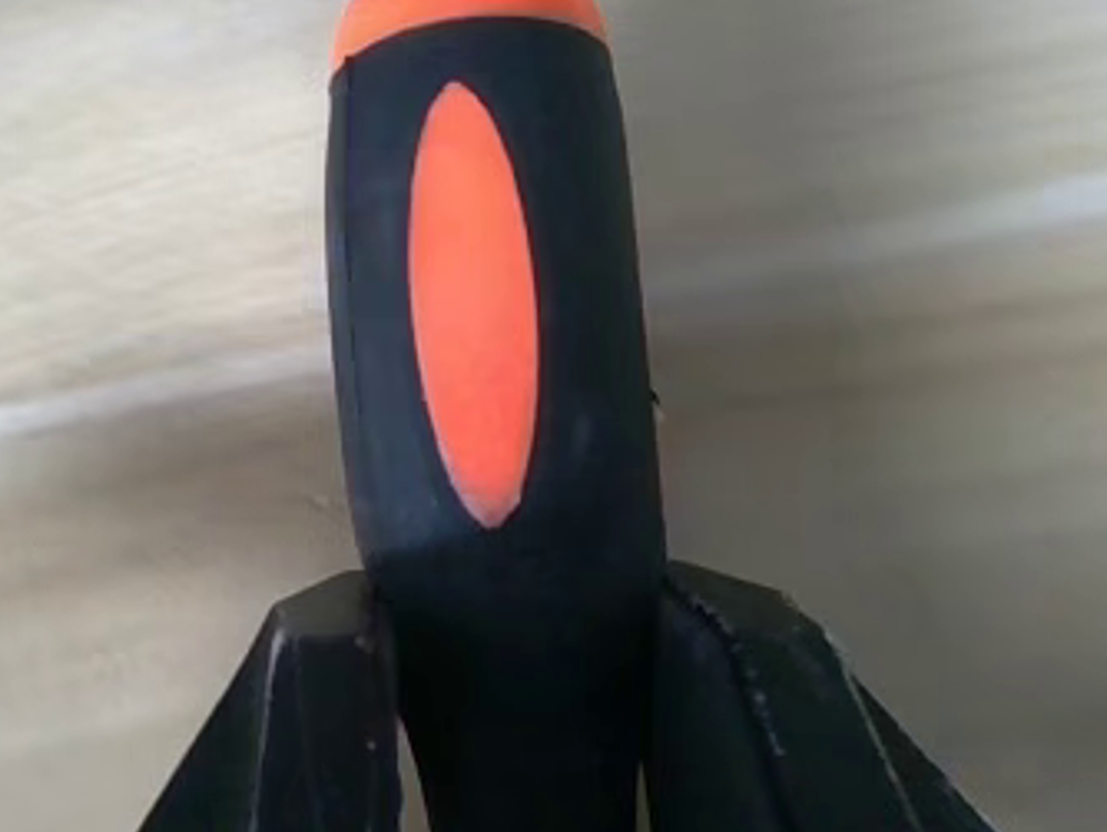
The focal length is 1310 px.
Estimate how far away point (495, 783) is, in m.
0.09
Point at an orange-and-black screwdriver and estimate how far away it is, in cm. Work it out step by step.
Position in the image: (492, 462)
Opposite edges: (377, 590), (664, 560)
Span in the image = sqrt((664 - 377)**2 + (590 - 560)**2) = 289 px
Physical span ~ 2.1 cm
Depth = focal length * physical span / span in the image = 1310 * 2.1 / 289 = 9.5 cm
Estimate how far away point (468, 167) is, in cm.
9.2
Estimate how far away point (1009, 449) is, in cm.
11.7
